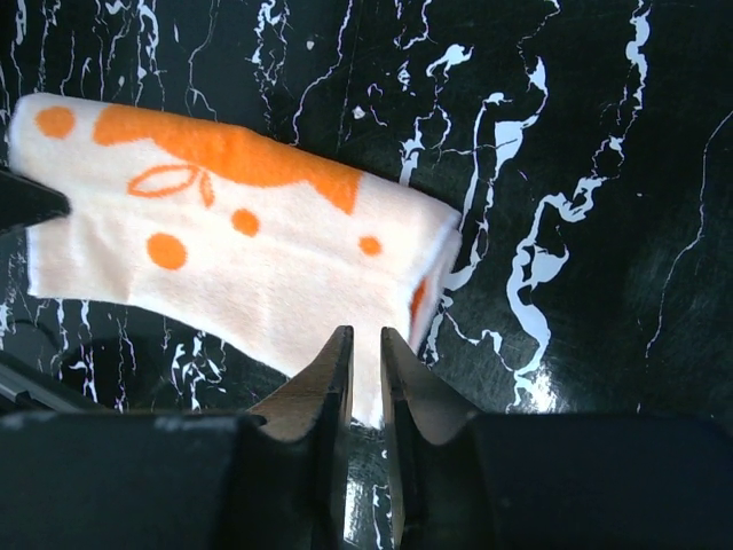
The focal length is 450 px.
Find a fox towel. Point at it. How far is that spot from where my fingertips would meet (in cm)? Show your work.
Where the fingertips would meet: at (365, 338), depth: about 14.9 cm
Fox towel: at (212, 226), depth: about 24.8 cm
Ahead = object depth - fingertip depth = 24.8 - 14.9 = 9.9 cm
Right of the fingertips: about -8.6 cm
Down from the fingertips: about -4.9 cm
Total distance = sqrt(ahead^2 + right^2 + down^2) = sqrt(9.9^2 + (-8.6)^2 + (-4.9)^2) = 14.0 cm
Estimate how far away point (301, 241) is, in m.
0.239
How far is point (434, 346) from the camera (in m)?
0.239
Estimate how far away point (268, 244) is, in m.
0.244
